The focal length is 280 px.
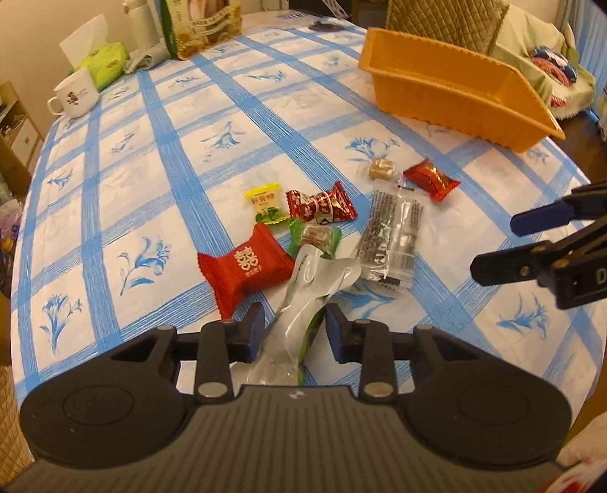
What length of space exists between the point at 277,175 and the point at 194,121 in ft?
0.524

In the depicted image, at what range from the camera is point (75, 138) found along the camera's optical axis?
35.8 centimetres

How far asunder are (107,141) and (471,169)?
0.480 metres

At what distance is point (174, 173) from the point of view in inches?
10.79

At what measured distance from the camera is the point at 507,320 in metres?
0.171

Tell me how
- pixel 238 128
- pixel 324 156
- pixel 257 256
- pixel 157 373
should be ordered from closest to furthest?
pixel 157 373 < pixel 257 256 < pixel 324 156 < pixel 238 128

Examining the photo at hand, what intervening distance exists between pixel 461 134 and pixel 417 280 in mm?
220

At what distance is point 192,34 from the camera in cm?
44.2

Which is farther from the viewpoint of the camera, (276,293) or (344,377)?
(276,293)

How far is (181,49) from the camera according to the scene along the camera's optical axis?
454 millimetres

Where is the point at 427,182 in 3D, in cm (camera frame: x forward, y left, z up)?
(23.2, -11.8, 5.2)

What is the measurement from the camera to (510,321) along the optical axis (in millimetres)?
170

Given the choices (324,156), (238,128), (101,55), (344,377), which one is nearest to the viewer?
(344,377)

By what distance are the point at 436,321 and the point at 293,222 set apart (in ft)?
0.424

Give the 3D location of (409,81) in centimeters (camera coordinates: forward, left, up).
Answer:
(24.2, -11.6, 16.3)

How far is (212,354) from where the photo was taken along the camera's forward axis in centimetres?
7.6

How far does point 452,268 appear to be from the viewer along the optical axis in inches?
7.85

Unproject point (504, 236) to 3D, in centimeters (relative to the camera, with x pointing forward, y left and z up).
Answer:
(21.1, -19.4, 0.3)

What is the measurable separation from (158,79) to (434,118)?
0.481 metres

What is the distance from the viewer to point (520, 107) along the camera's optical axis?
0.293 m

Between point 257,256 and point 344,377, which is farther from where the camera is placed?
point 257,256

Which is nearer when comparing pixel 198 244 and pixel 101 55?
pixel 198 244

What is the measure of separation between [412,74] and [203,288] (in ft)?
1.448
